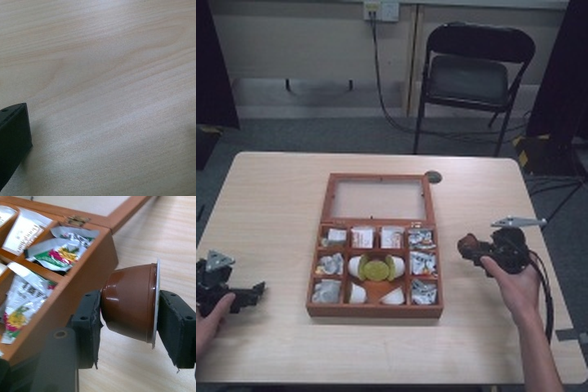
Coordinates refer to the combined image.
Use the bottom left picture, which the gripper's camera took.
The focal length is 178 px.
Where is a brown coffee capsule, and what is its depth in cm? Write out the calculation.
Position in the image: (130, 303)
Endpoints: (101, 300), (158, 304)
Size in pixels = sqrt((158 - 101)**2 + (304 - 300)**2) = 57 px
Actual size ~ 3.0 cm
Distance = focal length * actual size / size in pixels = 178 * 3.0 / 57 = 9.4 cm
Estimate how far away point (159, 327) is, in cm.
9.6
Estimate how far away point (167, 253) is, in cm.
20.4
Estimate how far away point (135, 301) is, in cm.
8.9
